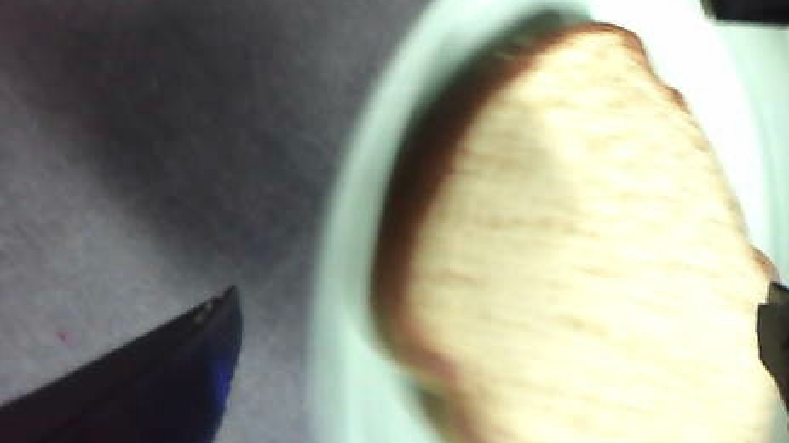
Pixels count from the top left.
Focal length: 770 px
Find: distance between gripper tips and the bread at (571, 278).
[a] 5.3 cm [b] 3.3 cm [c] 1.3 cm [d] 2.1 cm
[b] 3.3 cm

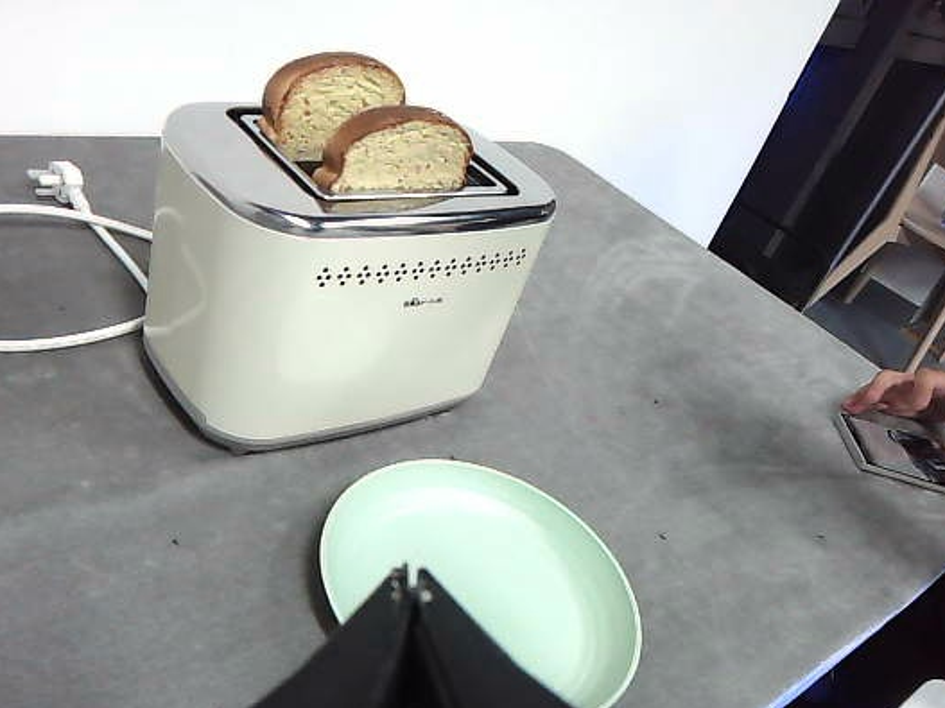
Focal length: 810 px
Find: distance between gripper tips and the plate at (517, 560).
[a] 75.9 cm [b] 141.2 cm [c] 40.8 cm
[c] 40.8 cm

